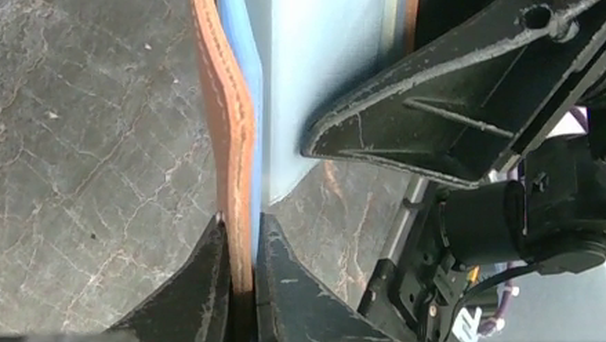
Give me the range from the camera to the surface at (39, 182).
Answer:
around 10.0 inches
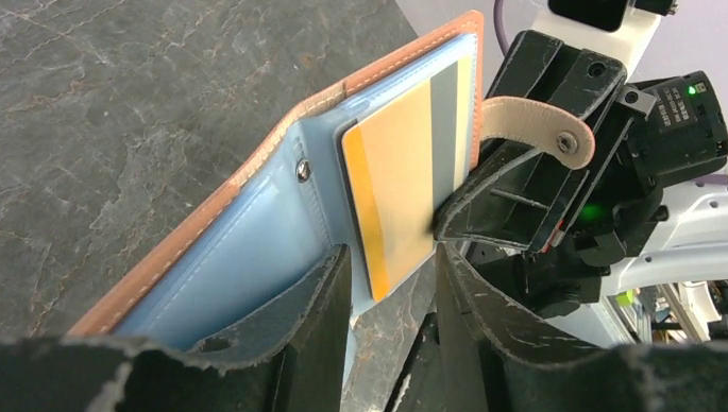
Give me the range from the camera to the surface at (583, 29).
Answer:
around 9.1 inches
